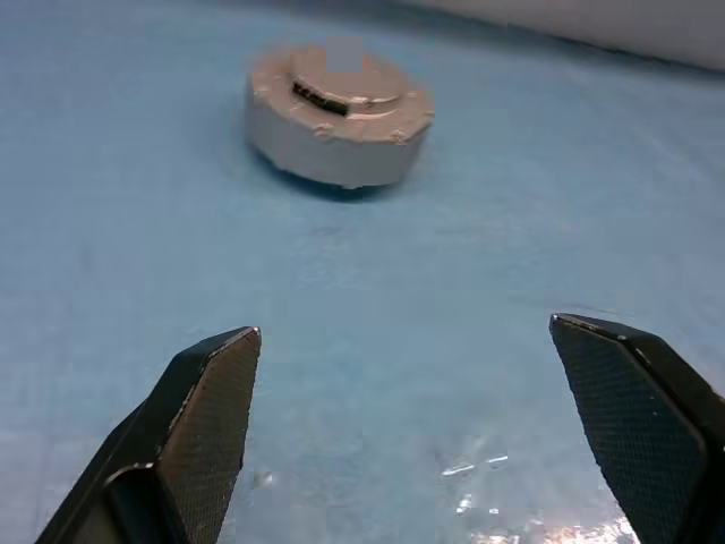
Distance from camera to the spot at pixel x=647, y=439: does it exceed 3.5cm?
yes
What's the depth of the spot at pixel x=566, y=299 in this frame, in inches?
9in
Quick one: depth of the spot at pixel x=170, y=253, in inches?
7in
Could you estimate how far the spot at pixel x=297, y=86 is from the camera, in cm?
22cm
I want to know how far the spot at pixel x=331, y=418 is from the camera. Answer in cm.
16cm
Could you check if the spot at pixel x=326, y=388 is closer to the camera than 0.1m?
no
